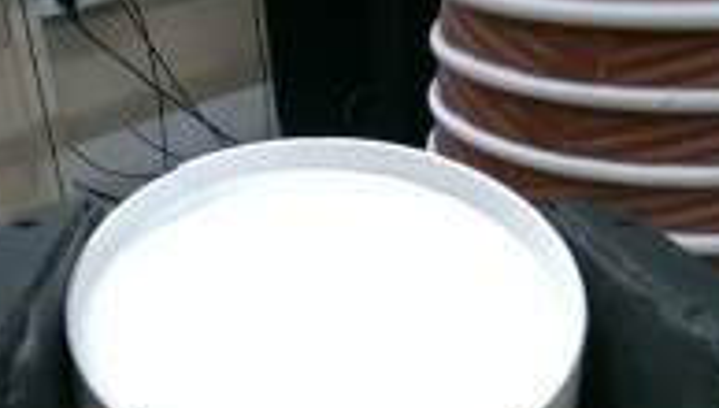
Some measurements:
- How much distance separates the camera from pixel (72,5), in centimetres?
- 140.3 centimetres
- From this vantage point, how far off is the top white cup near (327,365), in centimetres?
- 8.1 centimetres
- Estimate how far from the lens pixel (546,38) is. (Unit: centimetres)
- 15.1 centimetres
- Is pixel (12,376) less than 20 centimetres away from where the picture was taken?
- yes
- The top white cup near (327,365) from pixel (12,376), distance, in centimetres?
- 3.0 centimetres
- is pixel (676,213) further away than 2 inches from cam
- yes
